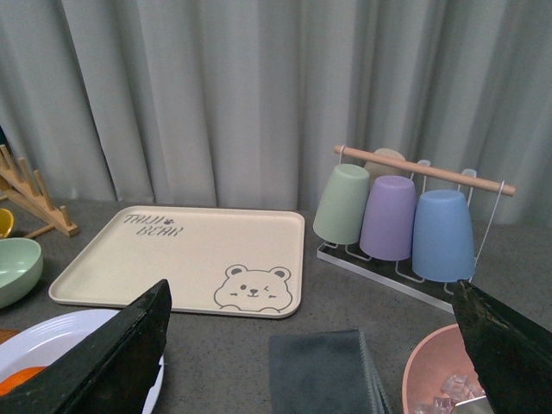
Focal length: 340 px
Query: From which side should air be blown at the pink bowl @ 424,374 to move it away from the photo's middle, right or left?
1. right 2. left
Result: 2.
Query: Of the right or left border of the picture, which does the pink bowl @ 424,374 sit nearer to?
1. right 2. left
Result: 1.
